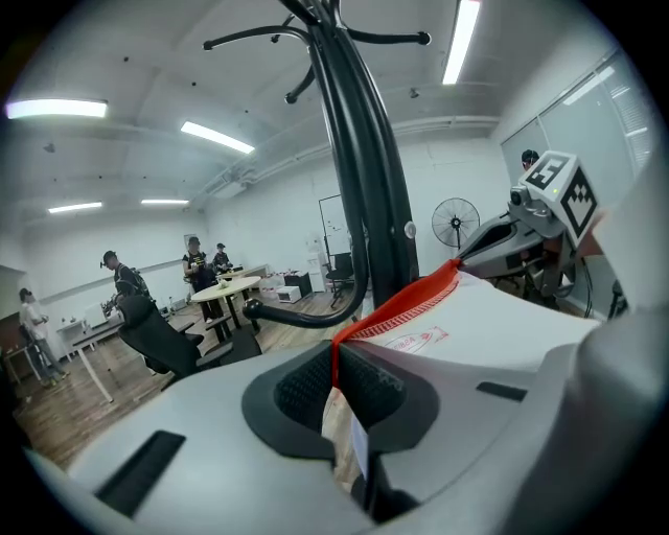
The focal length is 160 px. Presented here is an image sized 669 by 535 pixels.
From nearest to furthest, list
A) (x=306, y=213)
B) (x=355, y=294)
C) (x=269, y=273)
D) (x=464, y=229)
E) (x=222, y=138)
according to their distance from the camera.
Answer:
(x=355, y=294)
(x=222, y=138)
(x=464, y=229)
(x=306, y=213)
(x=269, y=273)

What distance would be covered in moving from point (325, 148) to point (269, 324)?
10.142ft

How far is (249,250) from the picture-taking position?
4.014m

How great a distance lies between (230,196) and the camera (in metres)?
3.696

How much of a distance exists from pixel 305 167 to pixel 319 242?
67.74 inches

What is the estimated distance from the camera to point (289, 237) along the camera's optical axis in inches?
139.37

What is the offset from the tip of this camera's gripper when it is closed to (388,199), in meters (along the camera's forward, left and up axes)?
(0.026, -0.043, 0.116)

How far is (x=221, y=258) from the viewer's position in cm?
352.6

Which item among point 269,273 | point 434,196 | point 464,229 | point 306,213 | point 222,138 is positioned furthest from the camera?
point 269,273

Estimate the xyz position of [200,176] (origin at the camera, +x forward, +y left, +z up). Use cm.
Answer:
(290.2, 326.2, 222.1)

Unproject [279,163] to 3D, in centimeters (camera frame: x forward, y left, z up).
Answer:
(267.3, 103.1, 199.1)

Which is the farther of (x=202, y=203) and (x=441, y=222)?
(x=202, y=203)

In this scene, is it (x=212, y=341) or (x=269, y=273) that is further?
(x=269, y=273)

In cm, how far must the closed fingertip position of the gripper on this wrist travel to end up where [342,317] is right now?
2.8

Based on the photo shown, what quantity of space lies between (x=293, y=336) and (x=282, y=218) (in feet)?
8.779

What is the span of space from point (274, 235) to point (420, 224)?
3193 mm

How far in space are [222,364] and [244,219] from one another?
4.027m

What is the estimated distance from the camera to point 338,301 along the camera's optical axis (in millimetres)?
2662

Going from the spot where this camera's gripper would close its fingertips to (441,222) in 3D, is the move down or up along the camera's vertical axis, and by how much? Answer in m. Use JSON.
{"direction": "up", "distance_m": 0.823}

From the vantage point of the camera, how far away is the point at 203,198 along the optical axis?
3.618 meters

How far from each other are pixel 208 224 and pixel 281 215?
125.79 inches

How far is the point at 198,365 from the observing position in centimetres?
57.9

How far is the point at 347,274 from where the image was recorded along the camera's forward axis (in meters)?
2.861

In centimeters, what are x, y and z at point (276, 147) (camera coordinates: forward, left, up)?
(285.4, 121.9, 256.2)

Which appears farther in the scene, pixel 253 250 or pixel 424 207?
pixel 253 250

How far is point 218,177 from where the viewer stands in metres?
2.731

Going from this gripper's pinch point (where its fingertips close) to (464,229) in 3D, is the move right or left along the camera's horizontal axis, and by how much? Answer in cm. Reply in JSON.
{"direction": "right", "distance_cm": 223.2}
